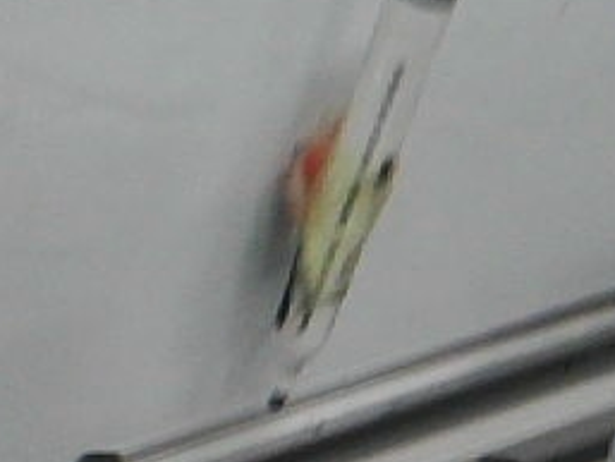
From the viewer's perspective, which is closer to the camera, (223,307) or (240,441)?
(223,307)

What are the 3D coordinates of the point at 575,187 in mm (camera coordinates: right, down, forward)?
(78, -13, 343)

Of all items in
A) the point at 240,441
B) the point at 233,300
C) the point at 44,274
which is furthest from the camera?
the point at 240,441

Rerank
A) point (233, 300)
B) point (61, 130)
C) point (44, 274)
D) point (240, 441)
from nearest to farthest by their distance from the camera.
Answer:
point (61, 130) → point (44, 274) → point (233, 300) → point (240, 441)

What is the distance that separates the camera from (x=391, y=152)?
0.27 m

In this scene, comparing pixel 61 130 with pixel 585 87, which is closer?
pixel 61 130

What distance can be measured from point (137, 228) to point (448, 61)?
0.09 m

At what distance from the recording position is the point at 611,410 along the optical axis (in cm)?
42.1

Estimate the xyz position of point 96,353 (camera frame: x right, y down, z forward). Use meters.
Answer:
(-0.054, 0.031, 0.303)

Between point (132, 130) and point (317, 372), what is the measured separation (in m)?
0.11

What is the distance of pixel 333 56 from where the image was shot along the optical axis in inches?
10.96

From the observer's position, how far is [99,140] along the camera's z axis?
0.26 m

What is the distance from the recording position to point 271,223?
303 millimetres

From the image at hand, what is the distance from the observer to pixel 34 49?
0.24m

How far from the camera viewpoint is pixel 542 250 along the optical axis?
354 millimetres

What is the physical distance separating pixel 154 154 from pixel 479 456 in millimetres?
186

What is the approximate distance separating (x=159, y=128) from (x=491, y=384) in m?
0.17

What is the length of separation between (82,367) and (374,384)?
0.319 ft

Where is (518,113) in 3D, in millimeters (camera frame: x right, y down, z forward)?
(56, -31, 315)

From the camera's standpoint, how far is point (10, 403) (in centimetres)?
30.2

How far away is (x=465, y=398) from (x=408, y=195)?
4.07 inches

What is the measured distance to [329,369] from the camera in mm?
348
